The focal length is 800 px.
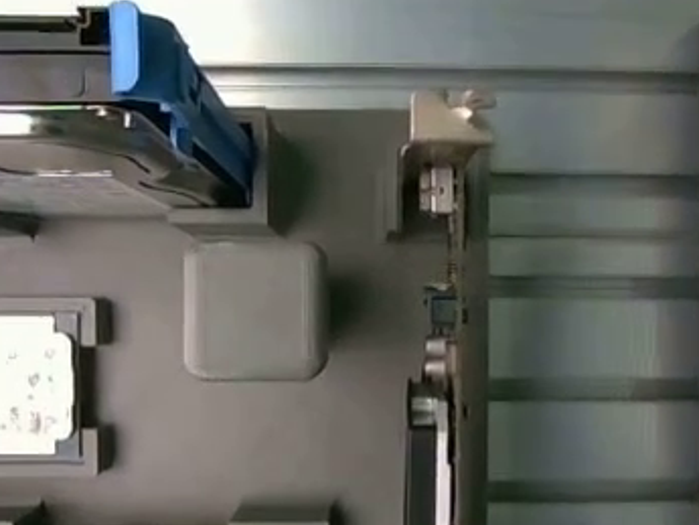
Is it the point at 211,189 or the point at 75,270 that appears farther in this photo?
the point at 75,270

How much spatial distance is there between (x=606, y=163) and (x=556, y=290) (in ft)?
0.17

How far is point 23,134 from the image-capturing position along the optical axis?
162mm

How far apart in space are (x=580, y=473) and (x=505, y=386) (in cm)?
4.5

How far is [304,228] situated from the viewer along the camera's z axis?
30.2 cm

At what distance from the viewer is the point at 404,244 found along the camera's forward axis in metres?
0.30

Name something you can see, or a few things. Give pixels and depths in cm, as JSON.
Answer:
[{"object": "gpu", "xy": [432, 444], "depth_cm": 22.2}]

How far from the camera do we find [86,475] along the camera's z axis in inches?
11.32

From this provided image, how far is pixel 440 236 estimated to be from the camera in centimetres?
29.6

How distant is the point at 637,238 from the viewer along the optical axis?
30.2 centimetres

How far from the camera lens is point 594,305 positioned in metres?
0.30

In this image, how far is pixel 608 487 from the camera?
0.30 m

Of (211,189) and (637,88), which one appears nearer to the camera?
(211,189)

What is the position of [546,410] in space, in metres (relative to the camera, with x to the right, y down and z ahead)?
(0.076, 0.057, 0.301)

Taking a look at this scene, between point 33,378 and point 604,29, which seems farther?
point 604,29

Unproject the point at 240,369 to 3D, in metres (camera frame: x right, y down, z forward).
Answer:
(-0.022, 0.022, 0.161)

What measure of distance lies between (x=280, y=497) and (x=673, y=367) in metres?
0.16

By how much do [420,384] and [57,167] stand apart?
0.11m
